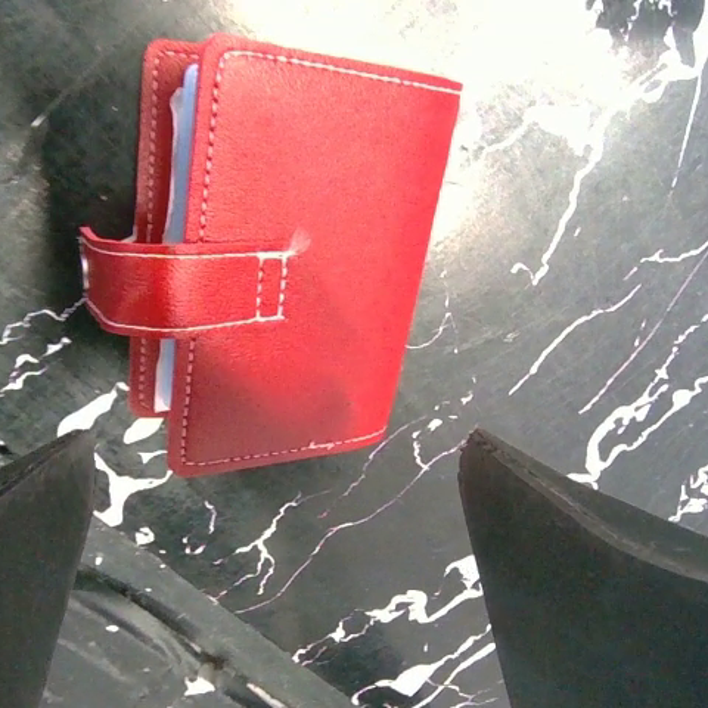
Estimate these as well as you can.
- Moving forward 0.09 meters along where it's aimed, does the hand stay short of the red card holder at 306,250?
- no
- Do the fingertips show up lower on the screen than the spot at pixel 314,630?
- no
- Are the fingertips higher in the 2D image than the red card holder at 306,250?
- no
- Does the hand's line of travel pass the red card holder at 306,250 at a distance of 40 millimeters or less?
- yes
